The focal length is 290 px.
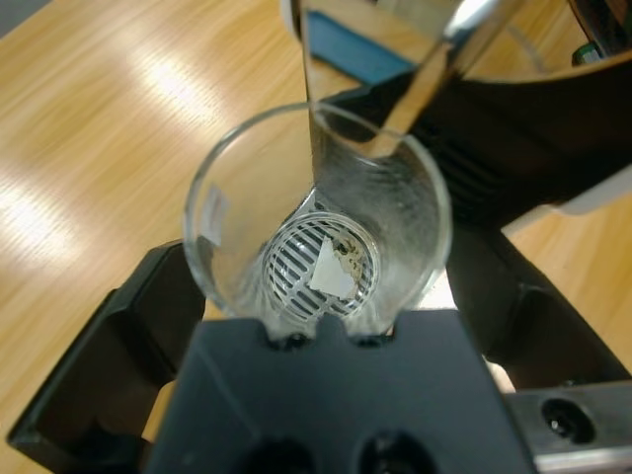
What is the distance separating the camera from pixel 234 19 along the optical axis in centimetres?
24.6

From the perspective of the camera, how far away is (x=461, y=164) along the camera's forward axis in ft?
0.279

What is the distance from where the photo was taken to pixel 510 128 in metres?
0.067

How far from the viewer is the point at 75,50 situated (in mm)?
237

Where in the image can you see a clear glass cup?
[316,211]

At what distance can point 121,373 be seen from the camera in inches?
2.87

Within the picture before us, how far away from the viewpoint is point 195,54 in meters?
0.235

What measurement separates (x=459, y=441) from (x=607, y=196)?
6.6cm

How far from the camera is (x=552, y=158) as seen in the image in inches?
2.63

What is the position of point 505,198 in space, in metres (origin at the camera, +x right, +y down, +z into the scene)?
(0.054, -0.017, 0.086)

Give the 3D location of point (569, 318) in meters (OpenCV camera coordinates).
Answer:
(0.055, 0.014, 0.065)

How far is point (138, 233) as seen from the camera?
0.193m

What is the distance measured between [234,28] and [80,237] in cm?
20.4

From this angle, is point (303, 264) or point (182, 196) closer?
point (303, 264)

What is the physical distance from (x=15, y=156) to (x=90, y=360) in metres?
0.247

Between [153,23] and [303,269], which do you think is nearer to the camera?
[303,269]

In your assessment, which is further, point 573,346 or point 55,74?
point 55,74

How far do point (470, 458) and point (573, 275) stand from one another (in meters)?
0.206
